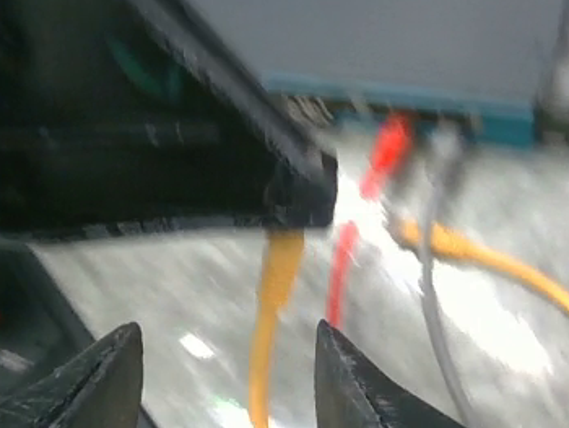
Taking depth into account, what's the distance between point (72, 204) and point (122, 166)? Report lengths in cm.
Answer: 1.4cm
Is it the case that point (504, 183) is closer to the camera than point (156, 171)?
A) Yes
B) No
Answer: B
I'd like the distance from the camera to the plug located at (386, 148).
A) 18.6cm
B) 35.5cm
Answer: B
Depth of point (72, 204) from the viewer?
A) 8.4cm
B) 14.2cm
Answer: B
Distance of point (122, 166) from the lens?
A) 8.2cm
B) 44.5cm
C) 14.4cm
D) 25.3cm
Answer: C
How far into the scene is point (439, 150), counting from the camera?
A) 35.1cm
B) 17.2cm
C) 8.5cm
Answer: A
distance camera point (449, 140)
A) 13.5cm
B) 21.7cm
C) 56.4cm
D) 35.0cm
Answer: D
